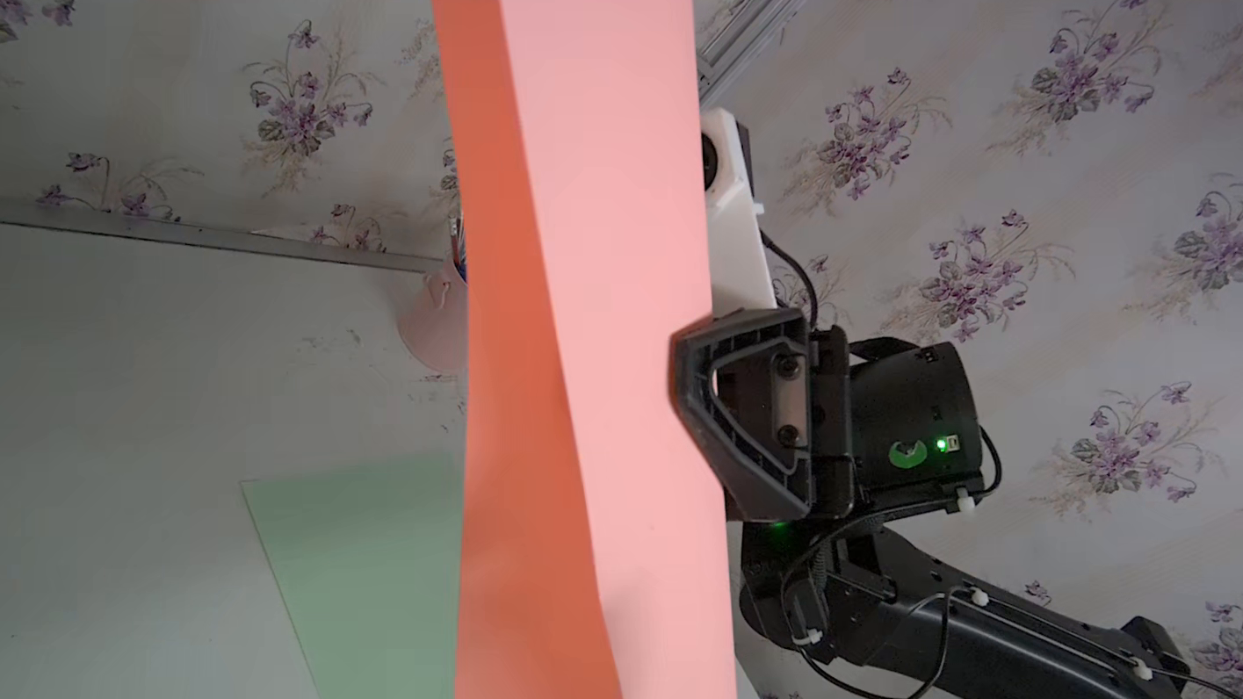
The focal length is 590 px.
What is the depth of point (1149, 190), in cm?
60.9
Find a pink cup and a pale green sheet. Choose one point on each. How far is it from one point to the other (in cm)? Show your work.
Pink cup: at (431, 345), depth ≈ 67.2 cm
Pale green sheet: at (361, 532), depth ≈ 51.9 cm
Difference across the image ≈ 17.0 cm
Depth difference = 67.2 − 51.9 = 15.3 cm
Distance = √(difference across the image² + depth difference²) = √(17.0² + 15.3²) = 22.9 cm
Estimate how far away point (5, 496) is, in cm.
36.2
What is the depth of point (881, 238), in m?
0.742
